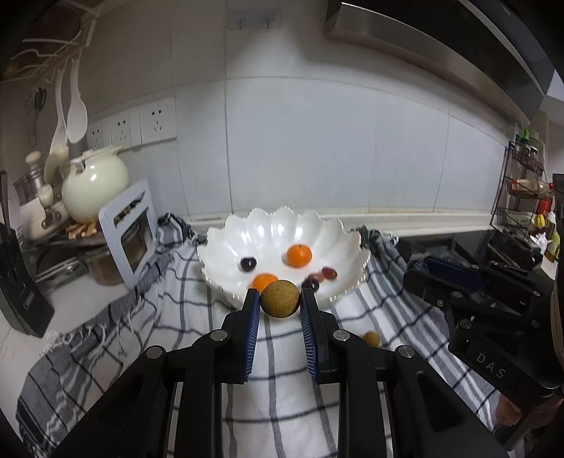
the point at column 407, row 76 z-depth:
13.6 in
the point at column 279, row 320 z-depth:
11.9 in
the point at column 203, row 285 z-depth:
14.4 in
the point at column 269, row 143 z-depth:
16.5 in
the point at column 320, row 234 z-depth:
17.8 in
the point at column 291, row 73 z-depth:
13.5 in
